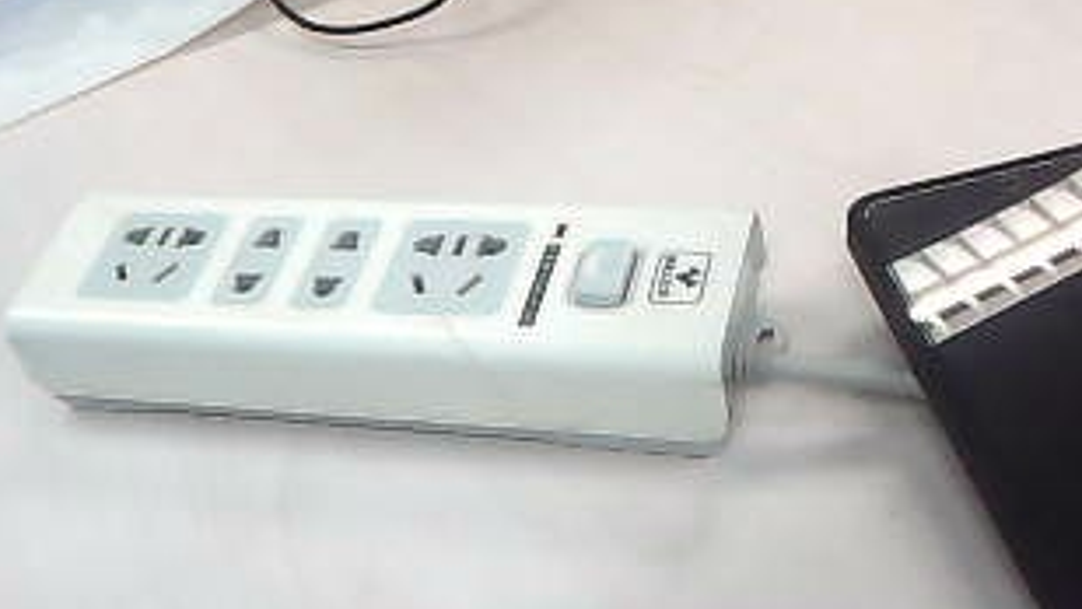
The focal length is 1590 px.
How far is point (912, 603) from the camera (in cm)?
34.0
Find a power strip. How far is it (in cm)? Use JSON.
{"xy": [590, 323], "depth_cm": 37.6}
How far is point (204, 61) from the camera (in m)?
0.571
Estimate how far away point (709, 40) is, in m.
0.507
